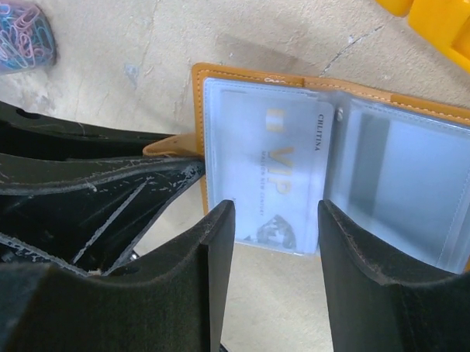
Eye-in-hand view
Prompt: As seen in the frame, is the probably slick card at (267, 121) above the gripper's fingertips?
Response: yes

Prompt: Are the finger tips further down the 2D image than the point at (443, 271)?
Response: no

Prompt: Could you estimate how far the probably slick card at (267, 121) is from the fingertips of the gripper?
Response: about 0.040 meters

